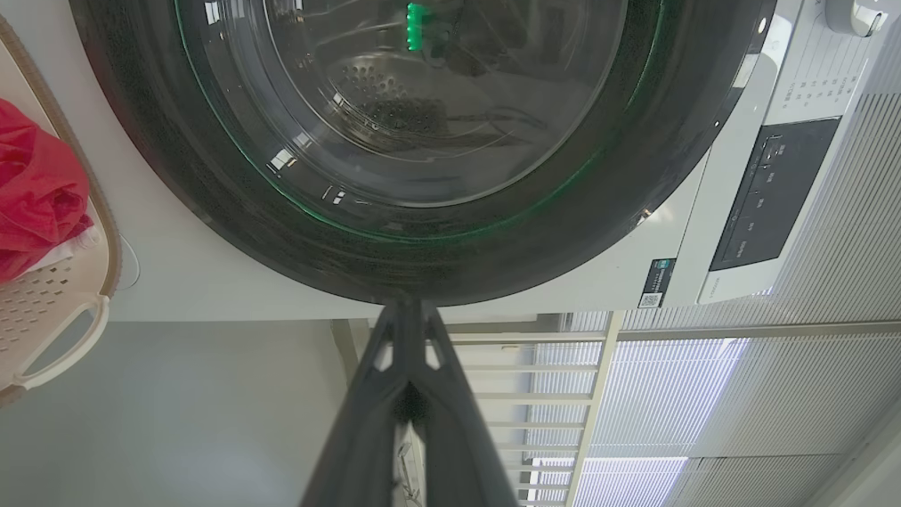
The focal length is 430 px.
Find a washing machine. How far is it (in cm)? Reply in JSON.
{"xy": [497, 122], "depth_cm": 38.9}
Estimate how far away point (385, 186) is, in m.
0.429
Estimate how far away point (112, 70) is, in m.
0.332
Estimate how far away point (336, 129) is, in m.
0.419
